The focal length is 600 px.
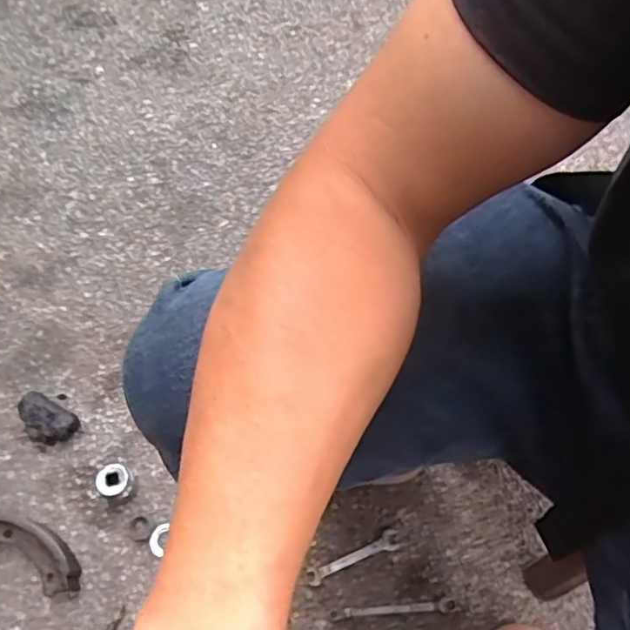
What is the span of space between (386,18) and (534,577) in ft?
3.058

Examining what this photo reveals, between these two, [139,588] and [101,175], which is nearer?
[139,588]

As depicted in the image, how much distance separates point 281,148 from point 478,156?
0.729 metres

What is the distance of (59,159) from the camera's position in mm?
914

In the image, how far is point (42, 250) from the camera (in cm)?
84.0

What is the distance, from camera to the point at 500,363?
0.368m

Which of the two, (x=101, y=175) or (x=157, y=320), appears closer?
(x=157, y=320)

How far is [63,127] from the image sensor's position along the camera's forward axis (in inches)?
37.33

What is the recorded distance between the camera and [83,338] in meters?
0.784

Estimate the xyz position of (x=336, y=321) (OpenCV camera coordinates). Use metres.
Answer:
(0.009, 0.003, 0.242)

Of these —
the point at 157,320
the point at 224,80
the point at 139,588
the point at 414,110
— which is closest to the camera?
the point at 414,110

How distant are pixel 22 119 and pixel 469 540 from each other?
0.912 m

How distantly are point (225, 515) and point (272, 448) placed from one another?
0.029 meters

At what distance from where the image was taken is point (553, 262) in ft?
1.273

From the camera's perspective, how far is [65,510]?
688mm

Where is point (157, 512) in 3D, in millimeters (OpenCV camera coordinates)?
(-184, 229, 690)

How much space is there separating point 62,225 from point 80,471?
1.183ft

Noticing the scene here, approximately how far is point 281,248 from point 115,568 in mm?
557

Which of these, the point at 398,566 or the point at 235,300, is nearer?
the point at 235,300

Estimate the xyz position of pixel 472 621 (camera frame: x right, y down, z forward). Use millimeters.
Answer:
(175, 341, 663)

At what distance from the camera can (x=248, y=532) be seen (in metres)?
0.212

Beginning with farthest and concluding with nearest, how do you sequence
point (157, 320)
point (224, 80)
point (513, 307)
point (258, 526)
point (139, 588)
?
point (224, 80), point (139, 588), point (513, 307), point (157, 320), point (258, 526)

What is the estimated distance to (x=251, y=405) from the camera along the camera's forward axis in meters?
0.230
